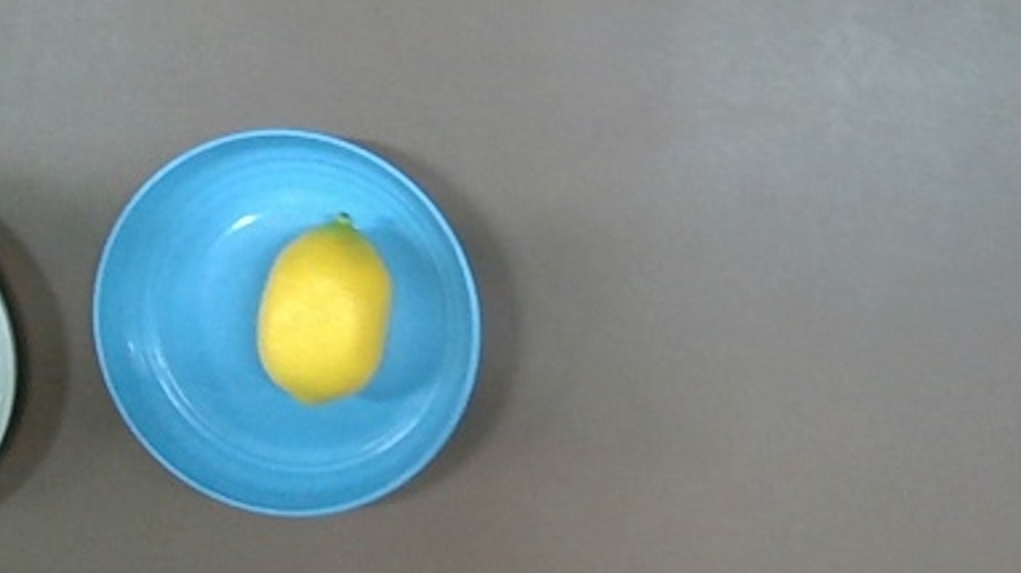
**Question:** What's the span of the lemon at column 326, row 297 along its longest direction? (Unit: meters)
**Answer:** 0.09 meters

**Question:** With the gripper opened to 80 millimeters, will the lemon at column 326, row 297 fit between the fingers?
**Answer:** Yes

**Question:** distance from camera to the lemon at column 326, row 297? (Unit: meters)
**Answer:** 0.48 meters

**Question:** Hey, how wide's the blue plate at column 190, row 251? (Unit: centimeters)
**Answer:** 20 centimeters

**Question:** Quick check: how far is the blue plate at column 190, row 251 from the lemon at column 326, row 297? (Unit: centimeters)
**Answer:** 10 centimeters

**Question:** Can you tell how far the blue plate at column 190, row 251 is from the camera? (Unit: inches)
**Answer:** 21 inches

